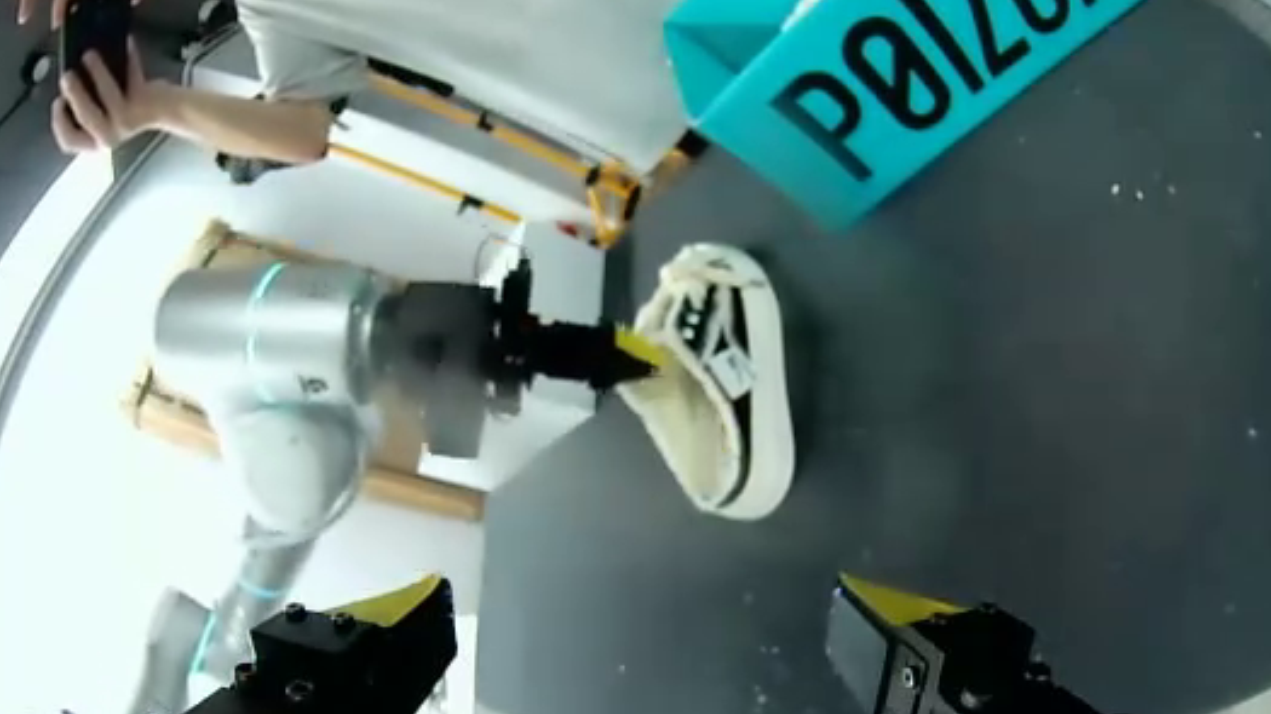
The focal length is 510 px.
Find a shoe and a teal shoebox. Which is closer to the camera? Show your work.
Shoe: pixel (717, 402), depth ≈ 35.0 cm
Teal shoebox: pixel (807, 100), depth ≈ 28.0 cm
Compare the depths: 28.0 < 35.0
Closer: teal shoebox
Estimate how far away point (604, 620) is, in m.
0.495
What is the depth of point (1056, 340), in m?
0.213
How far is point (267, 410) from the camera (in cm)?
28.3
